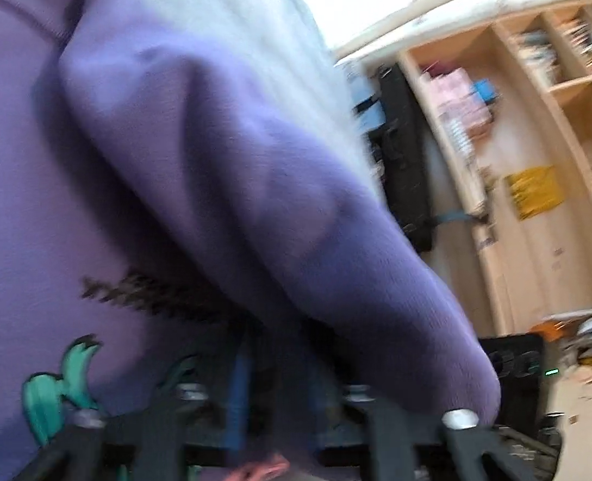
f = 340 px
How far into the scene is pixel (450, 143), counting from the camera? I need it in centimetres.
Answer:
106.5 centimetres or so.
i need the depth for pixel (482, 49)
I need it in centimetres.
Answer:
Maybe 116.0 centimetres.
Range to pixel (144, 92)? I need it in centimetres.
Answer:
I'd estimate 10.2 centimetres.
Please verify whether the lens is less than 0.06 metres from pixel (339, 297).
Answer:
Nope.
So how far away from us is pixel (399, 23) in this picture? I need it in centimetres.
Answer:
Roughly 110.8 centimetres.
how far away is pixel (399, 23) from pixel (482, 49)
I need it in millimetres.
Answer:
423 millimetres or so.
